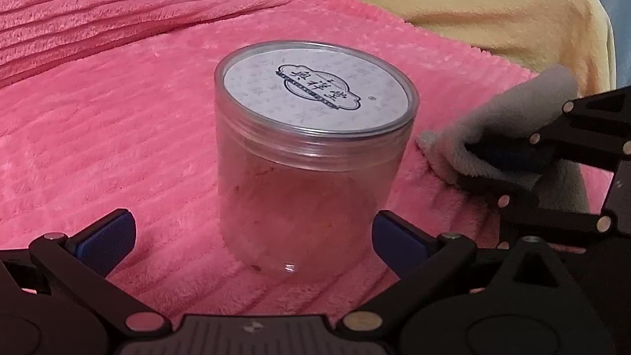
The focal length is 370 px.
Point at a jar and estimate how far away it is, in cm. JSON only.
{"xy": [313, 122], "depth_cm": 12.9}
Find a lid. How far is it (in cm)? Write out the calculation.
Pixel: (313, 88)
Opposite edges: (216, 72), (416, 104)
Apparent size = √((416 - 216)² + (104 - 72)²) = 203 px
Physical size ≈ 8.4 cm
Distance = focal length · physical size / apparent size = 370 · 8.4 / 203 = 15.3 cm
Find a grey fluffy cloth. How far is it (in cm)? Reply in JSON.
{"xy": [528, 106], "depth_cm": 16.8}
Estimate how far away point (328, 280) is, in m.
0.161
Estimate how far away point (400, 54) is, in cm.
41.7
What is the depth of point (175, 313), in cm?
14.5
